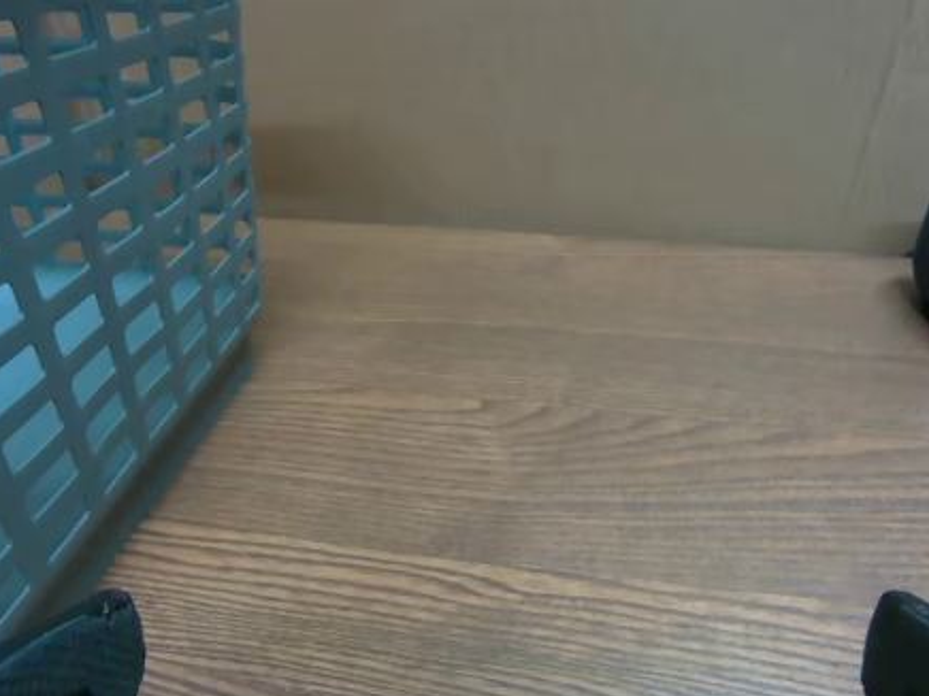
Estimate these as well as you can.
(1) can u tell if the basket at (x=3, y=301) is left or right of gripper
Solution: left
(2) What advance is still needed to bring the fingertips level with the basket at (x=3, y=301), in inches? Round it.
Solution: roughly 5 inches
